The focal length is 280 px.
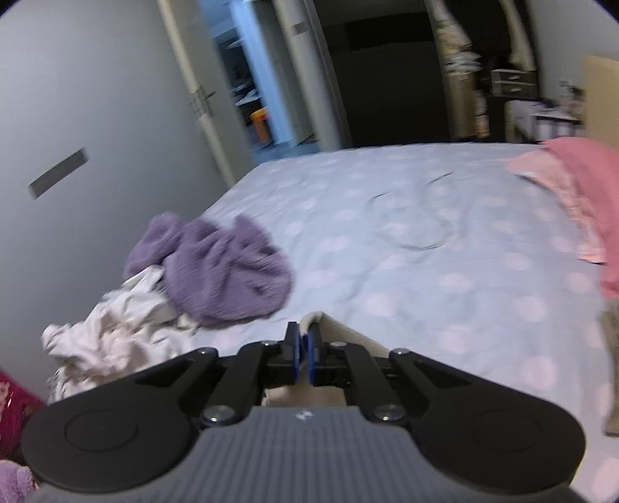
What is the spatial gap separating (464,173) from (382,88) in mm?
1387

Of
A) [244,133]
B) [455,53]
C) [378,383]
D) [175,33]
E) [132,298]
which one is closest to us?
[378,383]

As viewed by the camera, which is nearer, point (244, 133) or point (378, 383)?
point (378, 383)

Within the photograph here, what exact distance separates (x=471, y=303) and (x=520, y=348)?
151 mm

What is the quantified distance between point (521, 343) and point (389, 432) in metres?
0.551

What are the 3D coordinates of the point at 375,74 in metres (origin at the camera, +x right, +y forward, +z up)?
(0.552, 1.862, 1.449)

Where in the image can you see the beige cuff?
(332, 329)

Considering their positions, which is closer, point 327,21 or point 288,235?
point 288,235

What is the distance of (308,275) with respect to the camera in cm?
74.3

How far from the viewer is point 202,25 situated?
1810 mm

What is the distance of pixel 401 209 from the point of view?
2.877 feet

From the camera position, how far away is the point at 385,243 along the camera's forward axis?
2.514ft

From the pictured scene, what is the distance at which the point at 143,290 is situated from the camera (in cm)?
62.3

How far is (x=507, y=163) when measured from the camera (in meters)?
0.948

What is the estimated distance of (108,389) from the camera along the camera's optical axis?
57 millimetres

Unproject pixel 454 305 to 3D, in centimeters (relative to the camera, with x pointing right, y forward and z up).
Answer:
(31.4, 54.3, -9.0)

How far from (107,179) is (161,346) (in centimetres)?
142.7

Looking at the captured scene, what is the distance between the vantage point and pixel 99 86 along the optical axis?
1.226 metres
